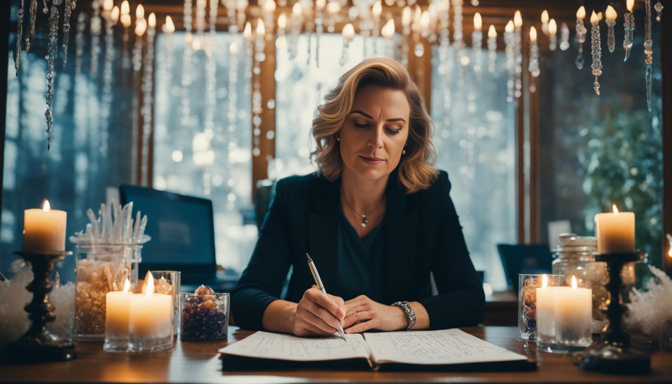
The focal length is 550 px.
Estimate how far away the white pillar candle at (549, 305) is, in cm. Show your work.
Edges: (554, 274), (539, 345)
Physical size ~ 12.4 cm
Size in pixels = sqrt((554 - 539)**2 + (345 - 274)**2) = 73 px
Distance from the camera = focal length * physical size / size in pixels = 550 * 12.4 / 73 = 93.4 cm
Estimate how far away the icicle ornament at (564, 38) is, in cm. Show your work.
Edges: (564, 22), (564, 50)
Physical size ~ 15.8 cm
Size in pixels = 50 - 22 = 28 px
Distance from the camera = focal length * physical size / size in pixels = 550 * 15.8 / 28 = 310.4 cm
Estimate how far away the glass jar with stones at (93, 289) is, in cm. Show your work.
Edges: (101, 244), (101, 340)
Physical size ~ 17.8 cm
Size in pixels = 340 - 244 = 96 px
Distance from the camera = focal length * physical size / size in pixels = 550 * 17.8 / 96 = 102.0 cm
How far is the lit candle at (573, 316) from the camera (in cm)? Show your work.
Edges: (573, 276), (573, 347)
Physical size ~ 11.7 cm
Size in pixels = 347 - 276 = 71 px
Distance from the camera = focal length * physical size / size in pixels = 550 * 11.7 / 71 = 90.6 cm
